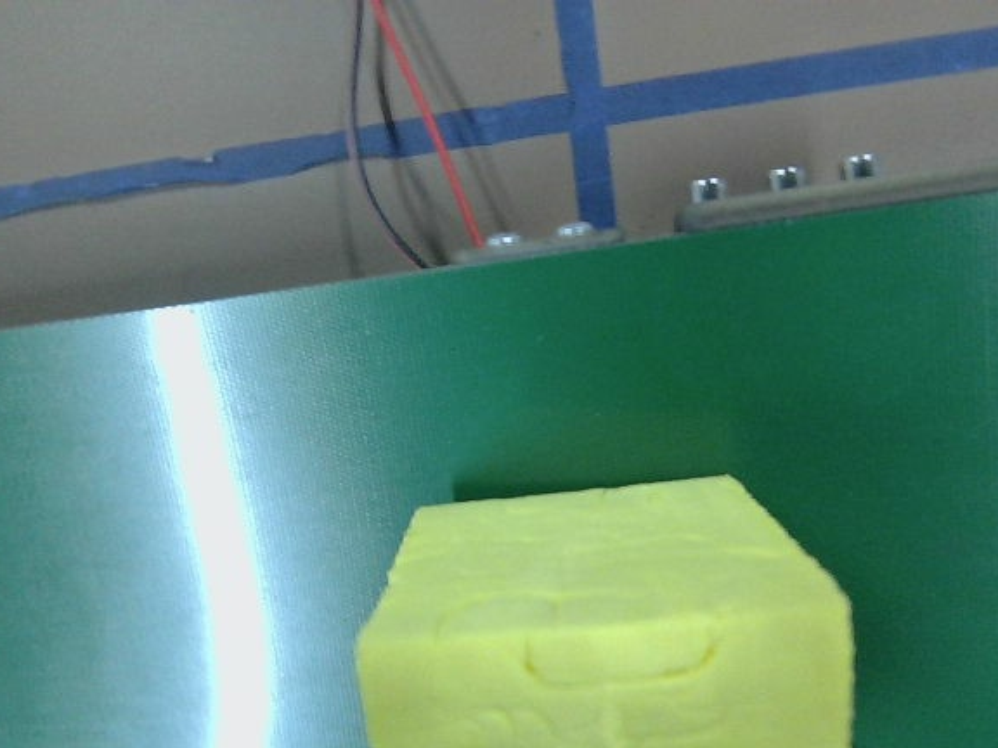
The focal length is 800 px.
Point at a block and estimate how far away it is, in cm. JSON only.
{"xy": [603, 677], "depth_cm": 10.6}
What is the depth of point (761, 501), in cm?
15.7
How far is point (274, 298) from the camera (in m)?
0.16
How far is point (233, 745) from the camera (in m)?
0.18
